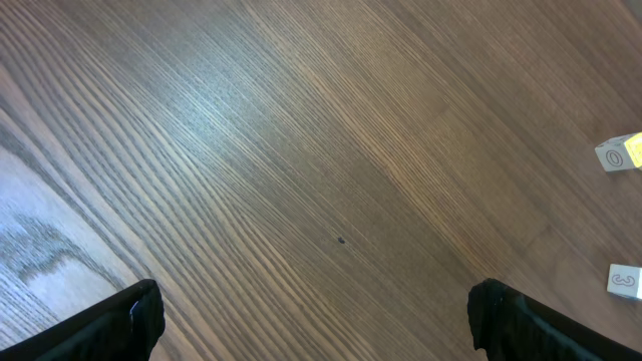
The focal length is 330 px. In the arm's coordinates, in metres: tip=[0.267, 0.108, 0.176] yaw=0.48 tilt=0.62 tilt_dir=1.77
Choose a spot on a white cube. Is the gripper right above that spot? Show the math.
White cube: pixel (625, 275)
Where the gripper would land: (276, 248)
Offset right in the image ≈ 0.357 m
Offset up in the image ≈ -0.026 m
Image right, in the arm's axes = (cos(yaw), sin(yaw)) = (cos(0.48), sin(0.48)) = (0.887, 0.462)
Image up, in the arm's axes = (-sin(yaw), cos(yaw)) = (-0.462, 0.887)
Move = offset right * image right + offset up * image up = 0.357 * (0.887, 0.462) + (-0.026) * (-0.462, 0.887) = (0.329, 0.142) m
Goal = tip + move = (0.267, 0.108) + (0.329, 0.142) = (0.596, 0.250) m
Distance to move = sqrt(0.329^2 + 0.142^2) = 0.358 m
Lined up (within 0.02 m)? 0.358 >= 0.02, so no
